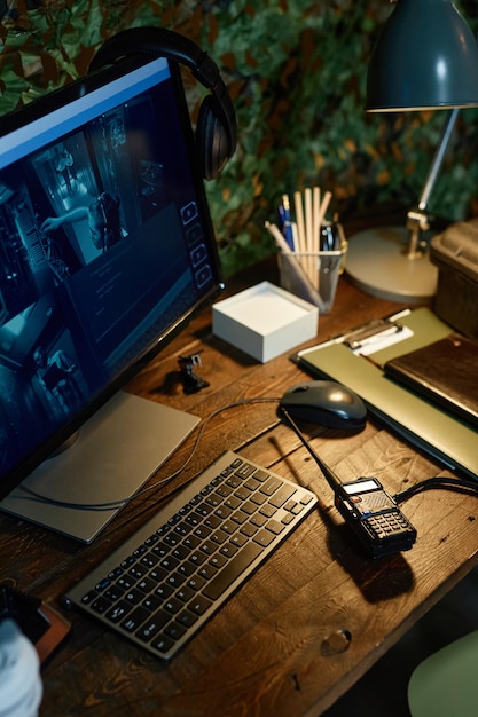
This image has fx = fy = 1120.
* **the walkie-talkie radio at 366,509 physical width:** 5 cm.
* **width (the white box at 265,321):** 11 cm.
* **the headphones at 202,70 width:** 18 cm.
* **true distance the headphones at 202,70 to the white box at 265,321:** 37 cm.
